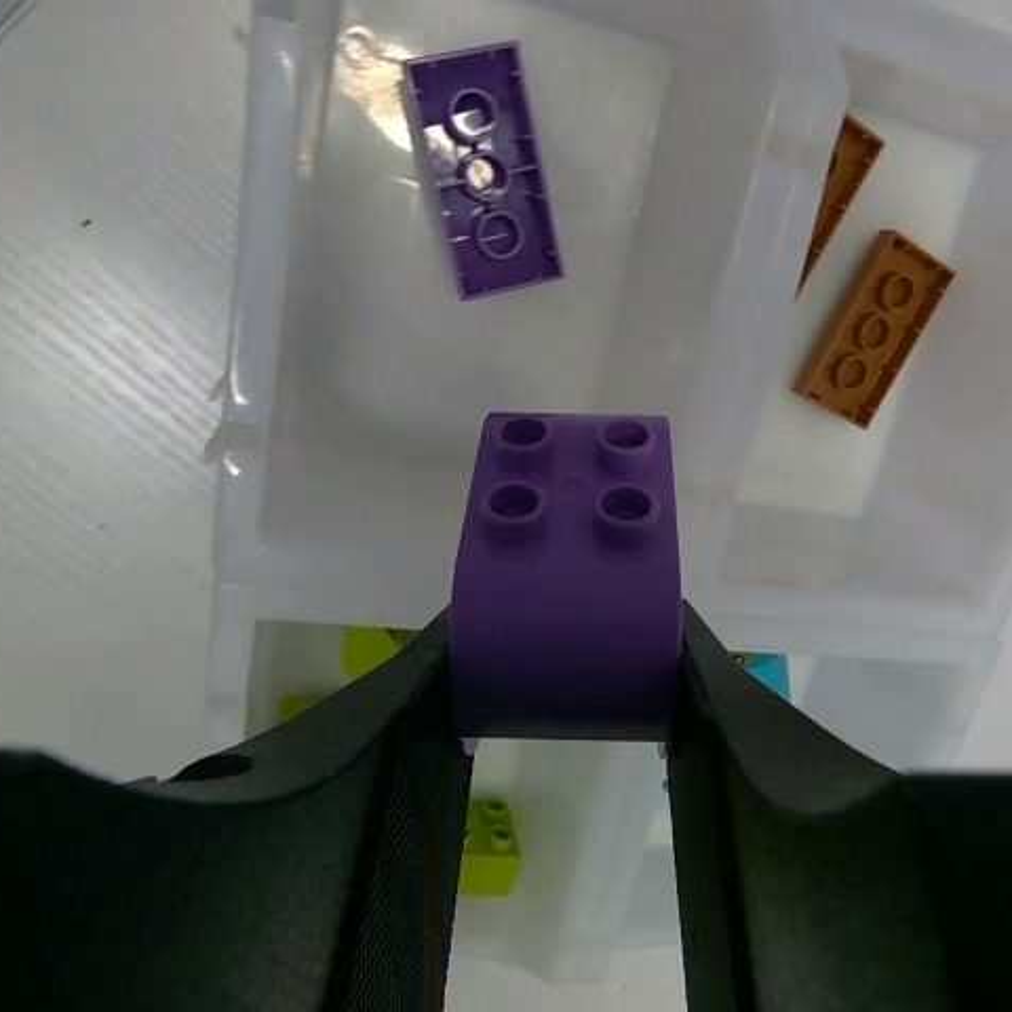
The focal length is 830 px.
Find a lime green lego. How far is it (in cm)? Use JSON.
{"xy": [490, 865], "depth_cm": 30.8}
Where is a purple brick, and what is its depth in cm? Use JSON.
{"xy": [563, 595], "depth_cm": 11.9}
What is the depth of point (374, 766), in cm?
7.7
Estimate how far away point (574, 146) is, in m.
0.256
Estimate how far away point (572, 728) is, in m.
0.122
